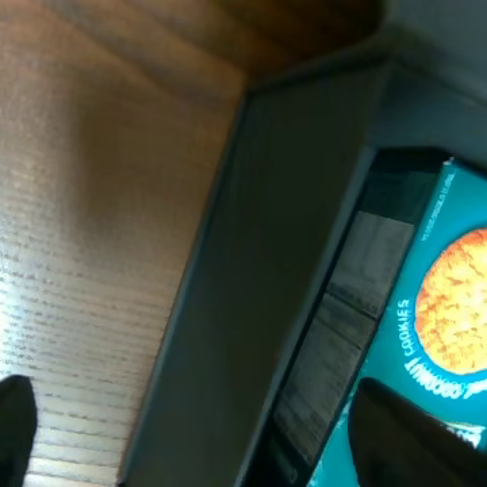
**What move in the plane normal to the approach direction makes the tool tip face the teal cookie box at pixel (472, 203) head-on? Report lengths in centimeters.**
right by 10.3 centimetres and up by 1.6 centimetres

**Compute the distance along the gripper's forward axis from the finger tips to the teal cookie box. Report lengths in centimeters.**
7.8 centimetres

